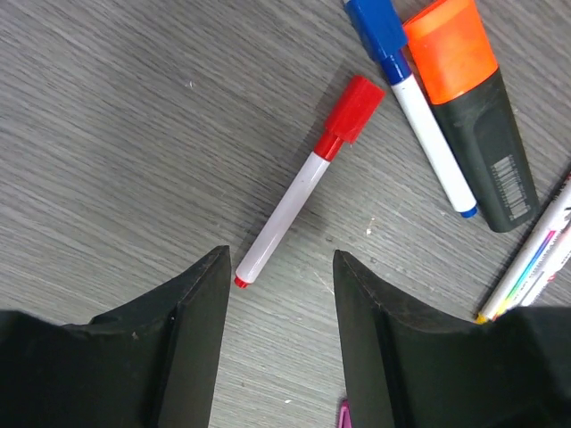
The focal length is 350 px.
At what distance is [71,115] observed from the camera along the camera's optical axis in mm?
135

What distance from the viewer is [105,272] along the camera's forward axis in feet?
0.534

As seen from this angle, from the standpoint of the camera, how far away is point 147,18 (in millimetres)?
125

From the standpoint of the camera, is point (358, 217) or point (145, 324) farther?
point (358, 217)

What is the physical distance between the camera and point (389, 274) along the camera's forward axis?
0.177 metres

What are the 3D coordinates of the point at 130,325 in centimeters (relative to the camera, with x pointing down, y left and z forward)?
(2.1, 3.0, 6.8)

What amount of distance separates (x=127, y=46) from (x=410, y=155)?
0.401 feet

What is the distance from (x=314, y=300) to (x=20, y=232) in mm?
139

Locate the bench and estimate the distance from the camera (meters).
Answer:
[107,133], 0.139 meters

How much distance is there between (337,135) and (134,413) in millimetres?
111

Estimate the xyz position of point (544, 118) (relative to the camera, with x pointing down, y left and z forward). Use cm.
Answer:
(-4.3, -11.4, 15.3)

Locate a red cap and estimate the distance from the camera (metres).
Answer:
(355, 109), 0.134 metres

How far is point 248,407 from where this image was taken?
0.674 ft

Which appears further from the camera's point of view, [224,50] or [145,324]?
[224,50]

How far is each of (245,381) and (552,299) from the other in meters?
0.179

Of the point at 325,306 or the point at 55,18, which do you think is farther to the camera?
the point at 325,306

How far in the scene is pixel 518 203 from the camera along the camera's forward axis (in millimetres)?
154

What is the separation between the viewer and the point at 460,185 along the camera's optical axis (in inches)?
5.97

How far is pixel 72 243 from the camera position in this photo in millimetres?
156
